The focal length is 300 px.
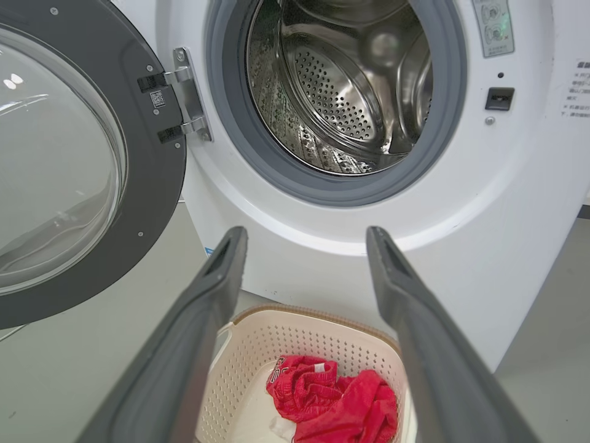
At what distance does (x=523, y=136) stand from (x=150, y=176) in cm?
47.1

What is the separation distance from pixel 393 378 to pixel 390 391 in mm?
19

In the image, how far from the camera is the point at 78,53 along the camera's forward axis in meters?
0.348

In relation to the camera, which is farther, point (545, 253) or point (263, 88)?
point (263, 88)

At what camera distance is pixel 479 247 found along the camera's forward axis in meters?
0.379

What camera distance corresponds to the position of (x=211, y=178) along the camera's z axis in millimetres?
547

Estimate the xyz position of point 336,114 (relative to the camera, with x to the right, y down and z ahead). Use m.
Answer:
(0.105, -0.276, 0.776)

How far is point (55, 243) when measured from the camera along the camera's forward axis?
1.342 ft

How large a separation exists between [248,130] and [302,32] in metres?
0.368

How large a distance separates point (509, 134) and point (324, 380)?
1.394 feet

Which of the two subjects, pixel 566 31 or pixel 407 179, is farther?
pixel 407 179

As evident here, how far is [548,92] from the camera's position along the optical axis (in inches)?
10.18

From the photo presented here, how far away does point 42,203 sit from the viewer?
0.382m

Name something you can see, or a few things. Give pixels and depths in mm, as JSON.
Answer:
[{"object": "hinge", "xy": [186, 99], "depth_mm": 465}, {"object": "door", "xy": [156, 160], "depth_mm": 453}]

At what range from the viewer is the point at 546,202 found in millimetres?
310

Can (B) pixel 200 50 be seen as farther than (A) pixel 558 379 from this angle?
No

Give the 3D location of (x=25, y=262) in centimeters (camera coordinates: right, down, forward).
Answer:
(-35.6, 5.4, 39.8)

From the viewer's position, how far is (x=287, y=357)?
555 millimetres
